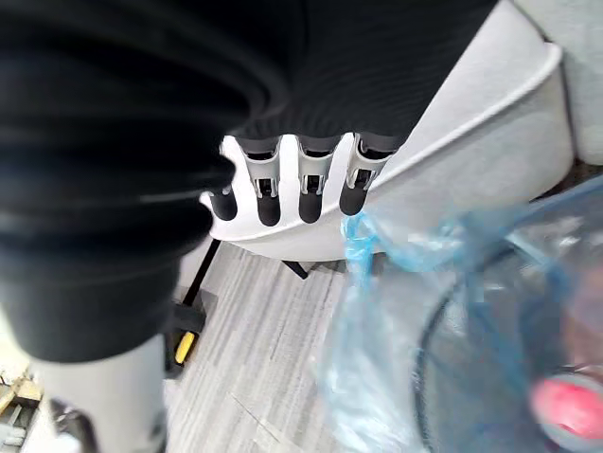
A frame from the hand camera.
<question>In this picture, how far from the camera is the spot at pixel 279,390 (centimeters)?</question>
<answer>65.7 cm</answer>
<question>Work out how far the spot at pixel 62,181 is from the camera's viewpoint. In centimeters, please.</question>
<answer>4.3 cm</answer>
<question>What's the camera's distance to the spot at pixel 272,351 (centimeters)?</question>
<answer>73.8 cm</answer>
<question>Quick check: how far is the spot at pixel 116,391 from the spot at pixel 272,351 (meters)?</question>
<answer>0.735 m</answer>
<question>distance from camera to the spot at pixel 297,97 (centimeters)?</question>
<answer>6.8 cm</answer>
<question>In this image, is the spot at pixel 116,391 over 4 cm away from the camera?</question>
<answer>yep</answer>
